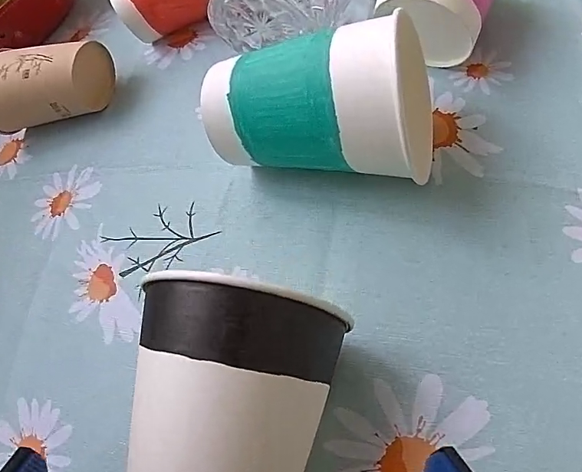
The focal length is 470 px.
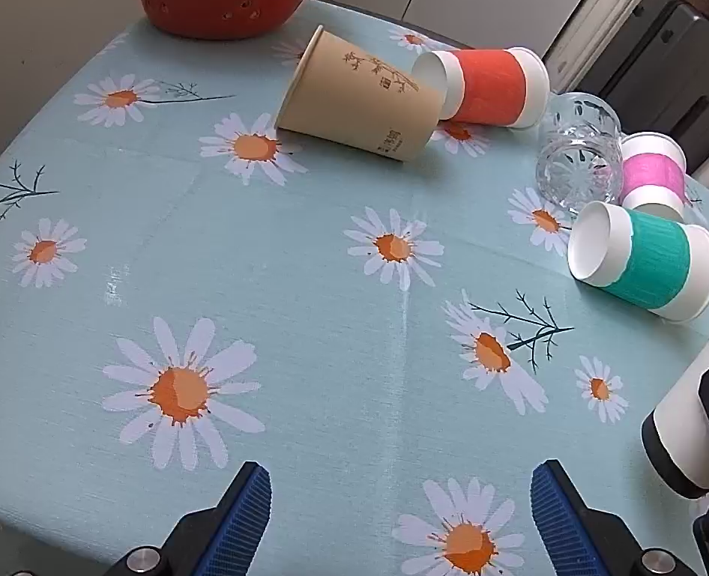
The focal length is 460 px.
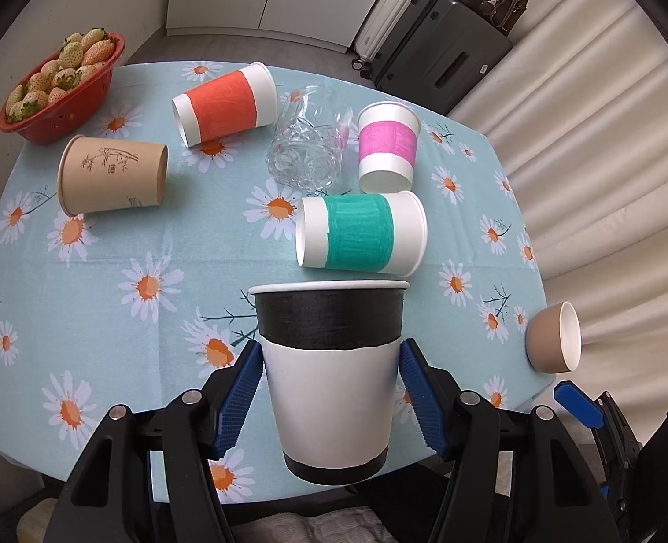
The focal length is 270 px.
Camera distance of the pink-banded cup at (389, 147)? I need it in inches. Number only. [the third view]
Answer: 9.4
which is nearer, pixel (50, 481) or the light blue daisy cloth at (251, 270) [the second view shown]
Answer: pixel (50, 481)
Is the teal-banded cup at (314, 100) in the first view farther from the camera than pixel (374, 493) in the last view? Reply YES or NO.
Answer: NO
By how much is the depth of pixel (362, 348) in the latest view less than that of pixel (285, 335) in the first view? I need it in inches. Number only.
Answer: 1.3
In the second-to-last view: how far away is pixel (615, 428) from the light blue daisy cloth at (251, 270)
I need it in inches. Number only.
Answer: 8.4
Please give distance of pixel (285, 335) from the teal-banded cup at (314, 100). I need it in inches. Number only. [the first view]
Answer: 3.7
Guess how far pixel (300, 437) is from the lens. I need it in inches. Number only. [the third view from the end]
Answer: 5.3
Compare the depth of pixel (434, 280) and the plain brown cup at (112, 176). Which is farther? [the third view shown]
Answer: pixel (434, 280)
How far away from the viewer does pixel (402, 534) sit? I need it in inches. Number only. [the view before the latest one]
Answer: 6.4
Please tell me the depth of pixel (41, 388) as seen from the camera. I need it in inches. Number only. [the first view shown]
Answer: 8.4
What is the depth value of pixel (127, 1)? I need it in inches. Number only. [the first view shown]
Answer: 11.3
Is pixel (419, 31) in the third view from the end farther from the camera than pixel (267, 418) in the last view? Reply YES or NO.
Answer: YES
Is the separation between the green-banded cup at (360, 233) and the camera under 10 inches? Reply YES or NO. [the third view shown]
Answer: YES
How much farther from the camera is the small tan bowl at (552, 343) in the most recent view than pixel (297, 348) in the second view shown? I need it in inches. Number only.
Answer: 2.3
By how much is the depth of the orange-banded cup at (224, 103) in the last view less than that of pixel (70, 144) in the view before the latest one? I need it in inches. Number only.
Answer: 1.5
